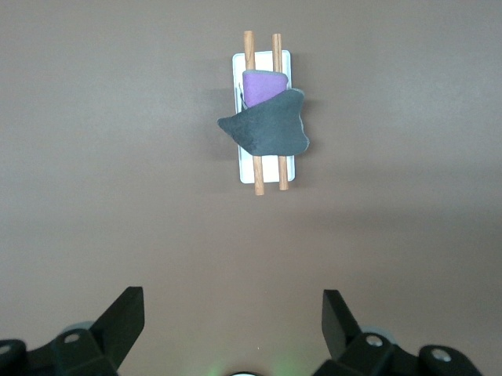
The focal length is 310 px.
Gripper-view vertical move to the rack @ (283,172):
Up.
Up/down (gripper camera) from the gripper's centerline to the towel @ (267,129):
Up.
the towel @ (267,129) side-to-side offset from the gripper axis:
Right 3 centimetres.
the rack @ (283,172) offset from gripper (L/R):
Right 6 centimetres.
